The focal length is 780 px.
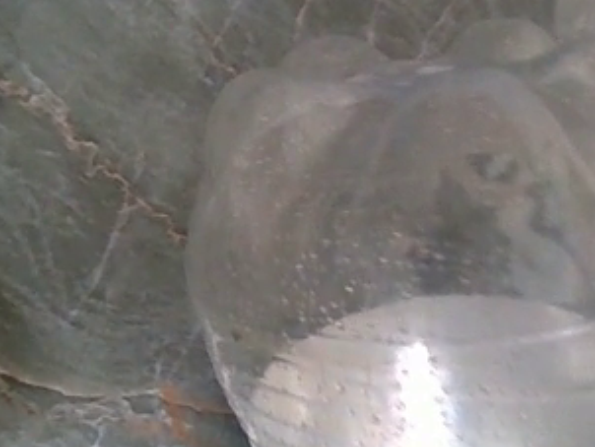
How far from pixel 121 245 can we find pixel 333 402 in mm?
42

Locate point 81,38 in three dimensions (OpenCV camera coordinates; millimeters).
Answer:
(-28, -24, 105)

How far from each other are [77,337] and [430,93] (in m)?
0.06

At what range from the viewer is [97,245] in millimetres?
111

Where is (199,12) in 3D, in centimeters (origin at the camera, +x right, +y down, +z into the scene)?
(-1.3, -2.9, 11.0)

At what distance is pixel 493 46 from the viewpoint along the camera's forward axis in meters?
0.13

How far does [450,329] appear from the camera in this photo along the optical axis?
8.8 cm

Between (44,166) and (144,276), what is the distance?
2.1 cm

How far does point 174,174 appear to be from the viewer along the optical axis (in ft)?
0.37

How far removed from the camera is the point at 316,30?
0.12 meters

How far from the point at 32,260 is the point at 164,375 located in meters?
0.03

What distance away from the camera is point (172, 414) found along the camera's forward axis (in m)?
0.12

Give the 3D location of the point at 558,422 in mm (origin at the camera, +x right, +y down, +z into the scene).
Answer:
(30, 23, 85)

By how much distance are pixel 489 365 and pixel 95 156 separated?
59 mm

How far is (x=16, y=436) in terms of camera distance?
0.366ft

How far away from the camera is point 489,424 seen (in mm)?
84

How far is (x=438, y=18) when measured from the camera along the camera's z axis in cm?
12.7

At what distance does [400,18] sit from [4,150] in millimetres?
62
